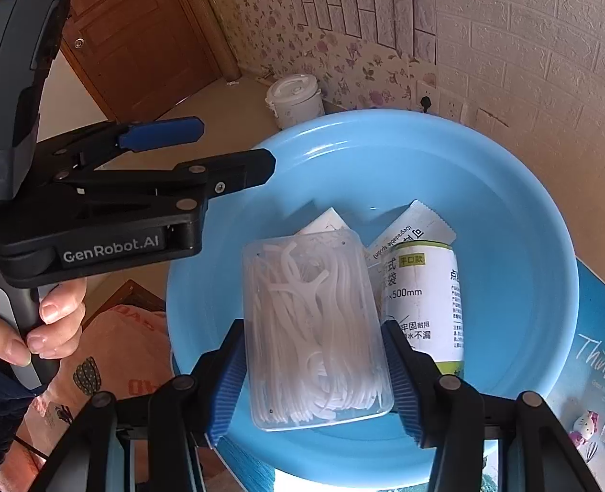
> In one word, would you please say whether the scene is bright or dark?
Bright
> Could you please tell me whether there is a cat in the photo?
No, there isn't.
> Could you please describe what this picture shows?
A gripper's jaws are around a clear box of white floss picks above a blue basin that also holds a white and green roll, while a hand holds another gripper at the left.
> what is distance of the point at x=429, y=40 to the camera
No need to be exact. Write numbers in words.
fifty-eight centimetres
